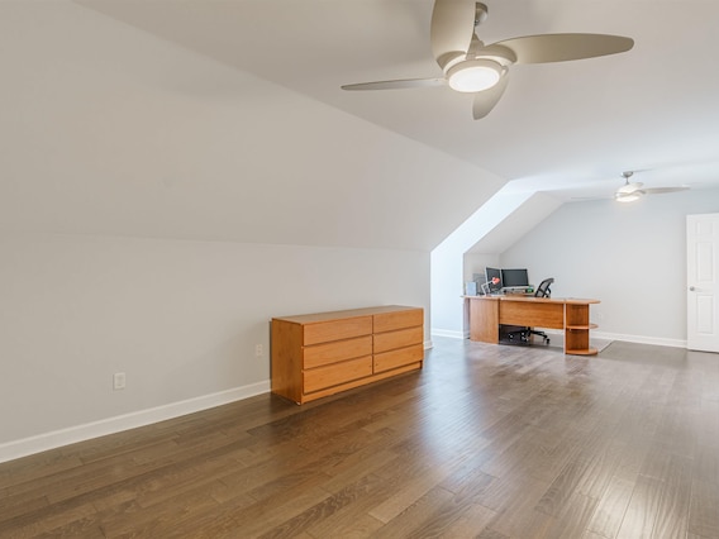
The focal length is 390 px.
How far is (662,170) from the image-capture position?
4.83 meters

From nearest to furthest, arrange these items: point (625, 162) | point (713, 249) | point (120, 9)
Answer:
point (120, 9) < point (625, 162) < point (713, 249)

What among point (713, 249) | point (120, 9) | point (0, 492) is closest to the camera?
point (120, 9)

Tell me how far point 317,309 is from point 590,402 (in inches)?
112

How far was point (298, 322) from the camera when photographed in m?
3.61

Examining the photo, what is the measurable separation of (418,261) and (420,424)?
3.14 metres

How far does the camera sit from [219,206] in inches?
128

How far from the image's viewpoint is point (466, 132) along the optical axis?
3.46m

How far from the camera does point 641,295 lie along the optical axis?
6.47 metres

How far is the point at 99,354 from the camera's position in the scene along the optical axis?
2.91 meters

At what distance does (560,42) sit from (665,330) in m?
6.51

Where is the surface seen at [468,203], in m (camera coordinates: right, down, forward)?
(1.49, -0.91, 5.32)

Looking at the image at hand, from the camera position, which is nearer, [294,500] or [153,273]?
[294,500]

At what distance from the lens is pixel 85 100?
217 cm

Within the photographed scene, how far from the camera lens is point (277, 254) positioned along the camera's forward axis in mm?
4032

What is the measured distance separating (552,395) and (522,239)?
14.7 ft

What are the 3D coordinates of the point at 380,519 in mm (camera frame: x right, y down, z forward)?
(103, 1246, 1941)

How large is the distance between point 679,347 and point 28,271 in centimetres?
802

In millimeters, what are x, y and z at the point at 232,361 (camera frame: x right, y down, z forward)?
(-1193, 860, 3644)

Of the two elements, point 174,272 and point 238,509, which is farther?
point 174,272

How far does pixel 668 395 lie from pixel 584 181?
9.61ft

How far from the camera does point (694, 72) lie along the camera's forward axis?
240 cm

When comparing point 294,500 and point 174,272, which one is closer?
point 294,500
